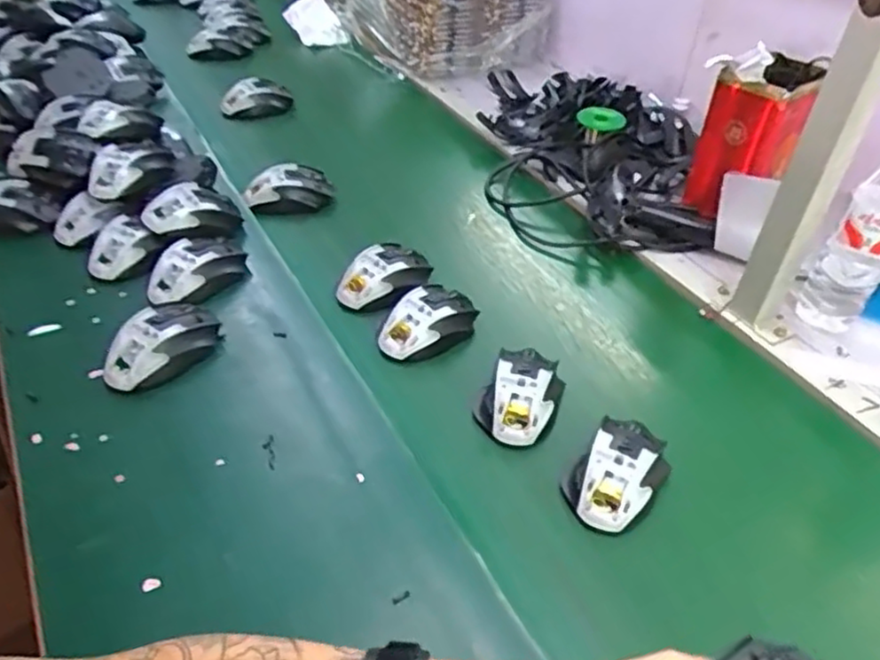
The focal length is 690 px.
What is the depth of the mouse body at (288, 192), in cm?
91.9
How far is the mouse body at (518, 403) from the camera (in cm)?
66.1
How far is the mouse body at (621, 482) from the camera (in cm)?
60.1
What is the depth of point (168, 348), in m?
0.650
